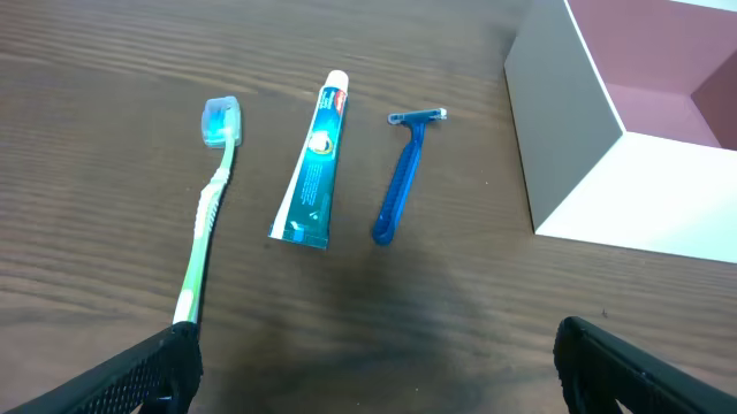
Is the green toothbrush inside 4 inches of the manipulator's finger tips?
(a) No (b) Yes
(a) No
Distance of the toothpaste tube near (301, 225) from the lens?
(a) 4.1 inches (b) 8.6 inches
(b) 8.6 inches
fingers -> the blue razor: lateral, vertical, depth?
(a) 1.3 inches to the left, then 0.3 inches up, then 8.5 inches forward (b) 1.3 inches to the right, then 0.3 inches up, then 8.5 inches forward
(b) 1.3 inches to the right, then 0.3 inches up, then 8.5 inches forward
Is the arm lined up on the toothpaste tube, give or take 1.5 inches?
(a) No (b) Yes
(a) No
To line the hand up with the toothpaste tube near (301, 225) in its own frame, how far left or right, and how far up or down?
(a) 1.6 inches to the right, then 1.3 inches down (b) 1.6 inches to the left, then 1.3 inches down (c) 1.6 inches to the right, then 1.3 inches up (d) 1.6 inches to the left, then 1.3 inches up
(b) 1.6 inches to the left, then 1.3 inches down
